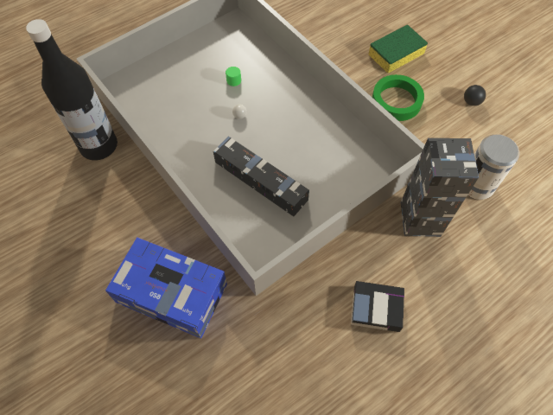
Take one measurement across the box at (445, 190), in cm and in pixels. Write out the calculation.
Real size ≈ 9.6 cm
Edge pixels: (411, 176), (464, 198)
Size in the image = √((464 - 411)² + (198 - 176)²) = 57 px
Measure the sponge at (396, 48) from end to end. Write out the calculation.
Real size ≈ 11.4 cm
Edge pixels: (375, 60), (420, 35)
Size in the image = √((420 - 375)² + (60 - 35)²) = 51 px
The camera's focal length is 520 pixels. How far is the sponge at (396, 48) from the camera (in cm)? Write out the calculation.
Distance = focal length × real size / size in the image = 520 × 11.4 / 51 = 116.2 cm
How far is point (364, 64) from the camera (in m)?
1.137
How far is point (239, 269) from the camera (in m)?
0.870
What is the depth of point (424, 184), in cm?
80.8
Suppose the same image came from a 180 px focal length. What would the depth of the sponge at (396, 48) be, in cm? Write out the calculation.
Distance = focal length × real size / size in the image = 180 × 11.4 / 51 = 40.2 cm
